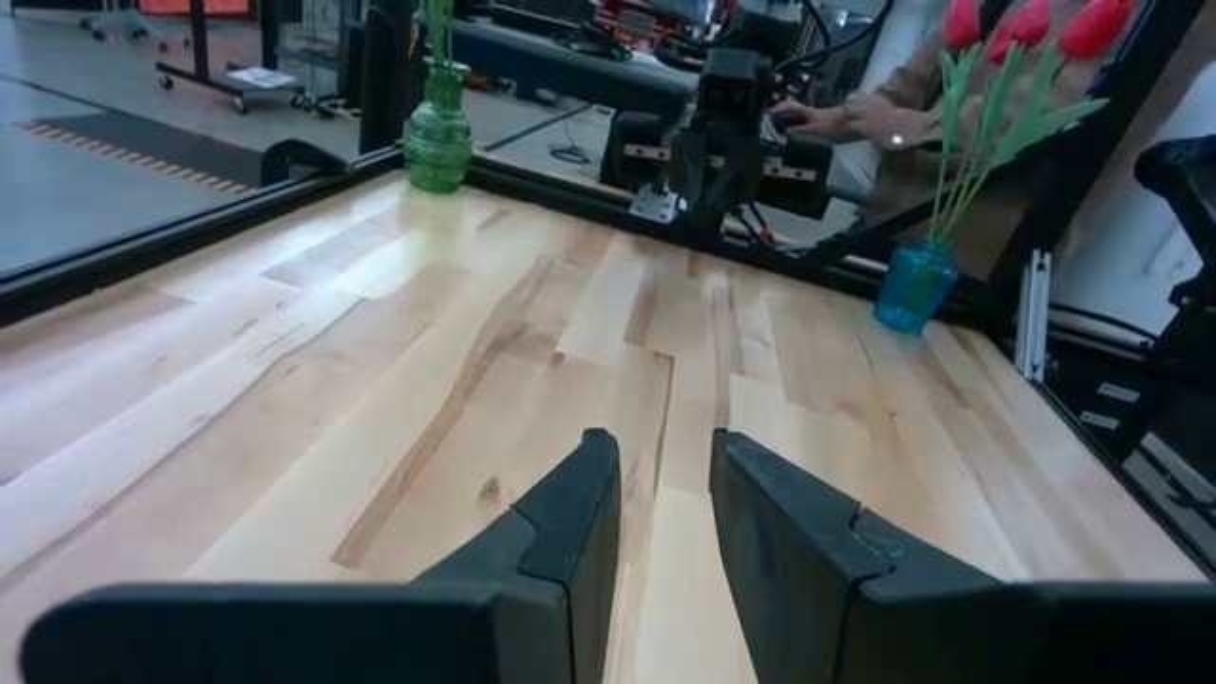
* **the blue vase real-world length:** 9.8 cm
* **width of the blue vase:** 6.0 cm
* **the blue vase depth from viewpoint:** 62.8 cm
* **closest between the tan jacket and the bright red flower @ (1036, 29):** the bright red flower
